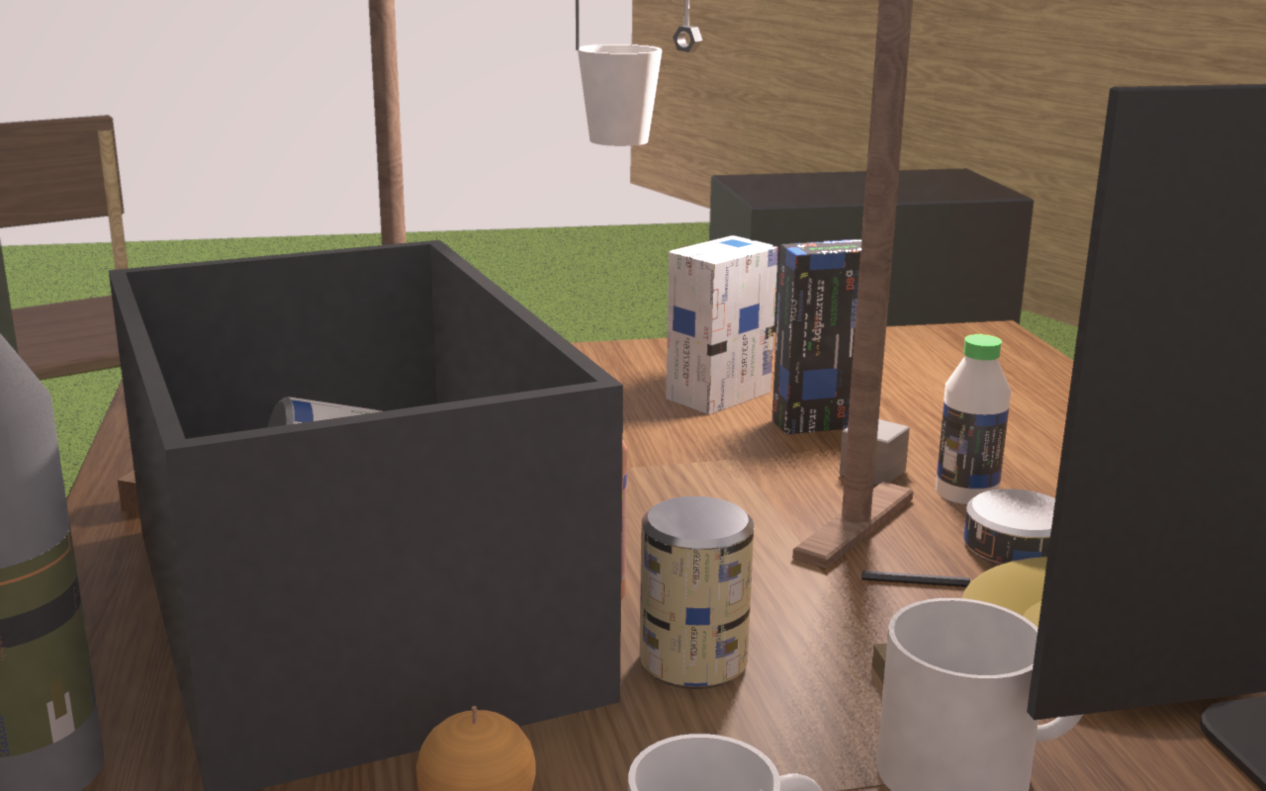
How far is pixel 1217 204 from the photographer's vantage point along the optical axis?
64.7cm

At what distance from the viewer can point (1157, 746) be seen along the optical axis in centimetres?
84.6

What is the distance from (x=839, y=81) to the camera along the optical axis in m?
5.098

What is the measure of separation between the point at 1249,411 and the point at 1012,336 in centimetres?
94.1

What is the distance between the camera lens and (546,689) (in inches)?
33.66

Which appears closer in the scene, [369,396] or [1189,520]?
[1189,520]

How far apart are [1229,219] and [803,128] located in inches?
188.09

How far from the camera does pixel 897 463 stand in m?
1.219

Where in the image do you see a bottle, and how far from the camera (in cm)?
(973, 423), 115.0 cm

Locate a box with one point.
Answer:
[720,323]

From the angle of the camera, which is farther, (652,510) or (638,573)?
(638,573)

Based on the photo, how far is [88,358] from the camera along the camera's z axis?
259.2cm

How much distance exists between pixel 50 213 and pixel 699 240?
295.6 cm

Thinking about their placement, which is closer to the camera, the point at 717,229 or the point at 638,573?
the point at 638,573

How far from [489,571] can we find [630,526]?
32.7 cm

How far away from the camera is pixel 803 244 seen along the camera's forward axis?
1.291 metres

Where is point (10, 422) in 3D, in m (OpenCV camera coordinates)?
(-0.323, 0.014, 0.704)

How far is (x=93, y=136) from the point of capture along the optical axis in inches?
112.23

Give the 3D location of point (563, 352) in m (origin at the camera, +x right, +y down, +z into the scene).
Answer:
(-0.044, -0.027, 0.860)
